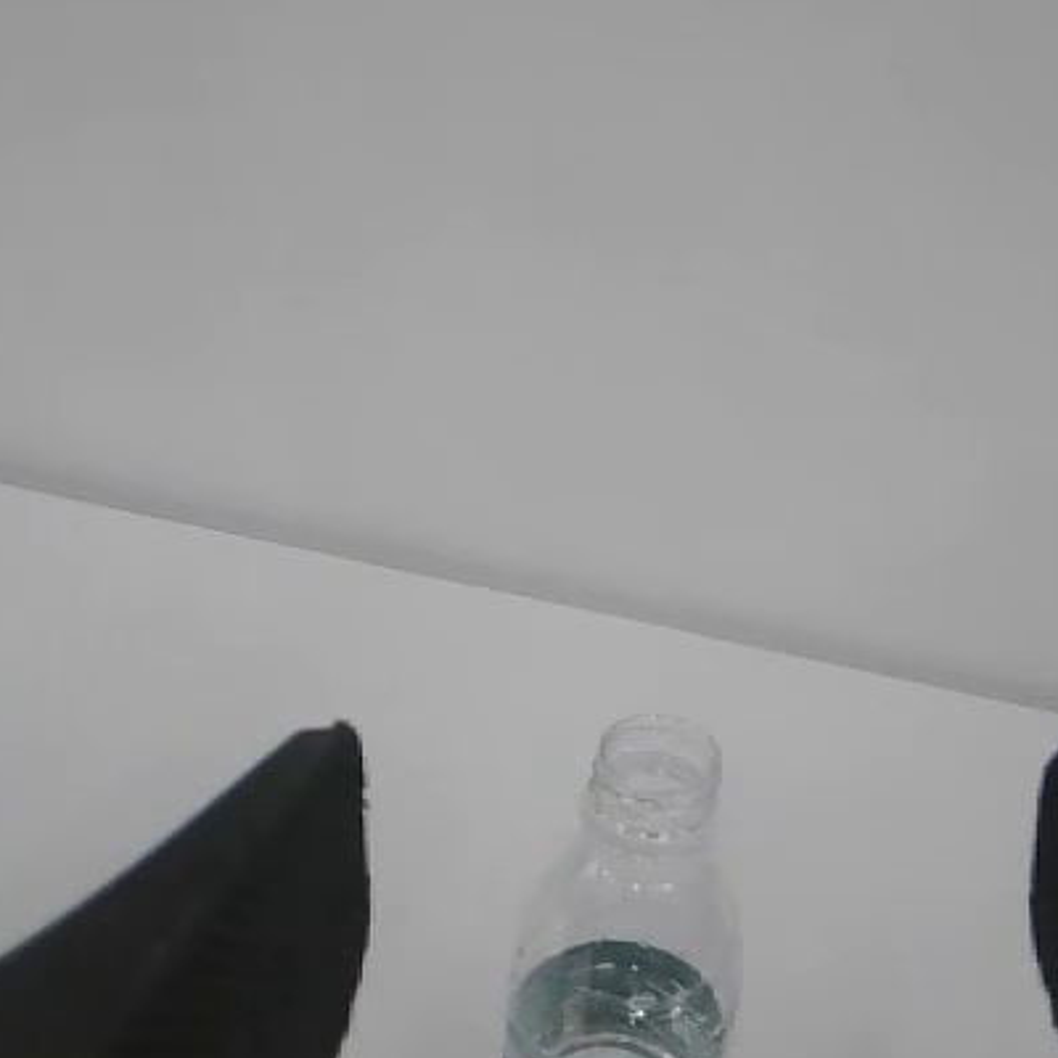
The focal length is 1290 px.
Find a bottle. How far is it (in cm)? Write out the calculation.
Location: (628, 961)
Edge pixels: (519, 942), (738, 962)
Apparent size = sqrt((738 - 519)**2 + (962 - 942)**2) = 220 px
Real size ~ 5.4 cm
Depth = focal length * real size / apparent size = 1290 * 5.4 / 220 = 31.7 cm
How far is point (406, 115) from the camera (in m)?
0.543
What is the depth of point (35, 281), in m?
0.616
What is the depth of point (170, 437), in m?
0.649
